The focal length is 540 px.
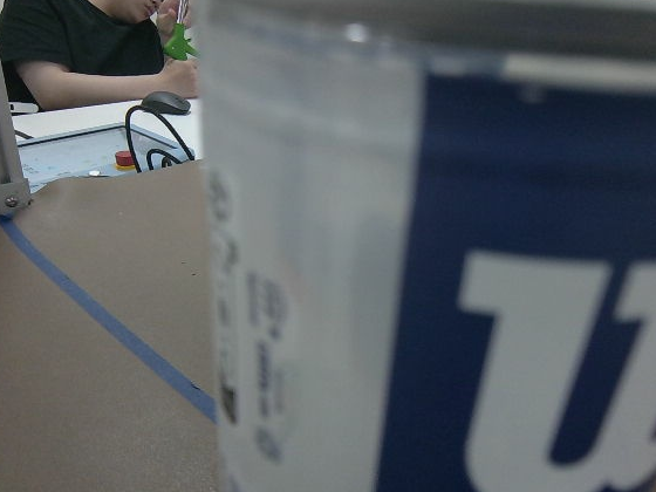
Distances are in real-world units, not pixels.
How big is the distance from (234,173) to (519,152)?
0.084 m

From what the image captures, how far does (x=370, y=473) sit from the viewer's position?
0.397 ft

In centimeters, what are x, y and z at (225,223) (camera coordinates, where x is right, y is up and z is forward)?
(-3.1, 0.7, 16.8)

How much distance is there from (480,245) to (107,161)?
80.2 centimetres

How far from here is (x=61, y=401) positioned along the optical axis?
11.31 inches

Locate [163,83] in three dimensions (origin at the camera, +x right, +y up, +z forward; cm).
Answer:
(-38.7, 38.2, 129.4)

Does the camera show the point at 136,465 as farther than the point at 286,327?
Yes

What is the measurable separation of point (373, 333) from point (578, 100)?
0.075 m

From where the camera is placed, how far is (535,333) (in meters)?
0.114

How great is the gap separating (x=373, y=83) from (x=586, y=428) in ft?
0.335

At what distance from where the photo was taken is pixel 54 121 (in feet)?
3.443

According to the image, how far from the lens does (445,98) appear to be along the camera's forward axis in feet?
0.428

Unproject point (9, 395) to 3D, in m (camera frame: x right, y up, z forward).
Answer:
(-0.167, -0.079, 0.289)

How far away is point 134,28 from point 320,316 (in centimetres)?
147.5

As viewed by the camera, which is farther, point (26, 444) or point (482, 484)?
point (26, 444)

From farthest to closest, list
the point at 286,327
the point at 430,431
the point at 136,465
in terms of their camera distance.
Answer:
the point at 136,465
the point at 286,327
the point at 430,431

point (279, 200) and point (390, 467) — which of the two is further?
point (279, 200)

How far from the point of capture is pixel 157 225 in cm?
47.5

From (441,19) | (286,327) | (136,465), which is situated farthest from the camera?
(136,465)

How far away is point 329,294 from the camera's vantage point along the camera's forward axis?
0.410ft

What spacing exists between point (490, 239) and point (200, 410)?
0.720 ft

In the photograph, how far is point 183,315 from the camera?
1.184 feet

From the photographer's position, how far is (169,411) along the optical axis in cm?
28.5
